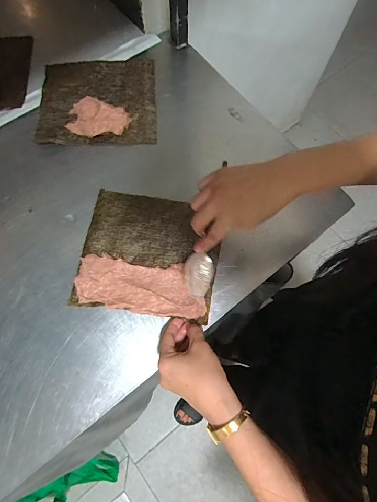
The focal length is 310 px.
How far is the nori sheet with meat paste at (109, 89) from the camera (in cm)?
54.1
